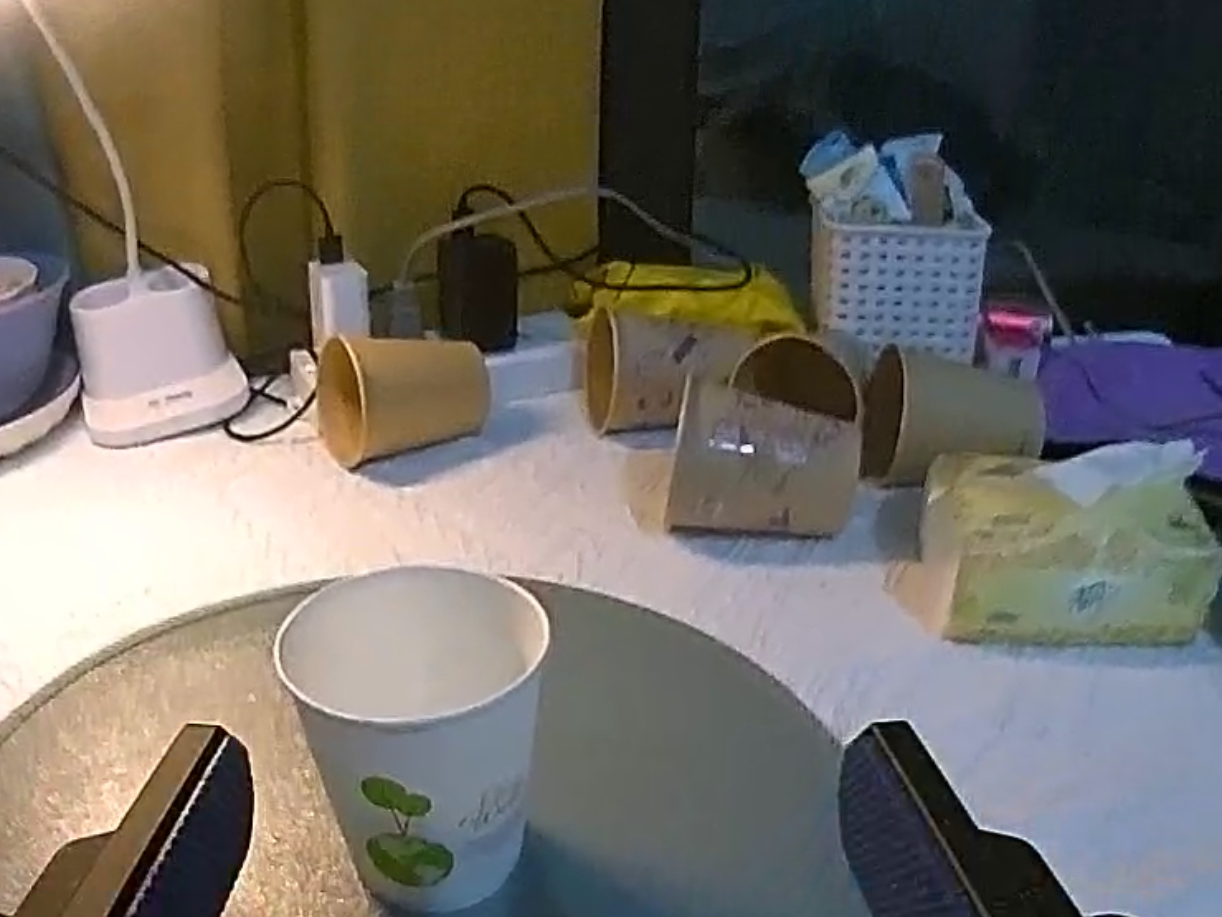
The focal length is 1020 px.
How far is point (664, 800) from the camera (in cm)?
31.5
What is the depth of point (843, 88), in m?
0.699
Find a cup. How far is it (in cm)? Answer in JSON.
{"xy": [407, 678], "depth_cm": 29.4}
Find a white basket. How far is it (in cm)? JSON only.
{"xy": [884, 281], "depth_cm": 55.8}
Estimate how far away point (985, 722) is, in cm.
34.4
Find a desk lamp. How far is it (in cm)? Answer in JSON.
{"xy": [159, 372], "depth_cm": 59.1}
